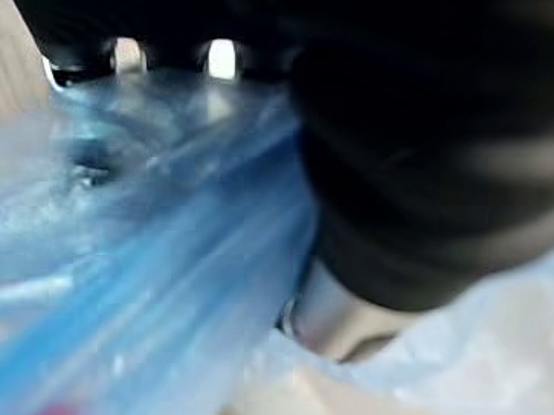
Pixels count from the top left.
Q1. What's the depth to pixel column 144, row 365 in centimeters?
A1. Maybe 10.7 cm.

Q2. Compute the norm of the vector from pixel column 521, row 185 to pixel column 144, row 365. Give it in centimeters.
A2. 8.5 cm

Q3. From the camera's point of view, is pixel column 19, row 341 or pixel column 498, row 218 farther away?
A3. That would be pixel column 19, row 341.

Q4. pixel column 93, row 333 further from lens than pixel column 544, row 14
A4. yes

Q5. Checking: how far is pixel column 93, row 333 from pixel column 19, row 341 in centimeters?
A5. Looks like 1.6 cm.

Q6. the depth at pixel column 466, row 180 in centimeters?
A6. Close to 6.9 cm.

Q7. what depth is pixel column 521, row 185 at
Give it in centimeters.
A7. Looks like 6.9 cm.

